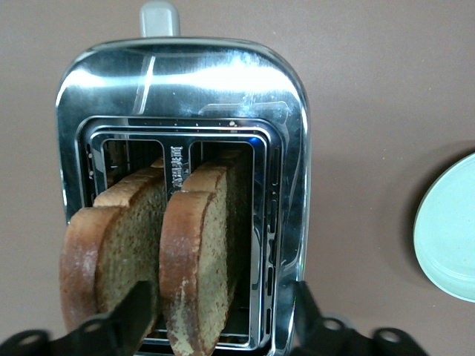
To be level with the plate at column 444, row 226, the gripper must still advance 17.8 cm.
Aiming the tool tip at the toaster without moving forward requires 2.4 cm left and 10.6 cm up.
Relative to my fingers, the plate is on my right.
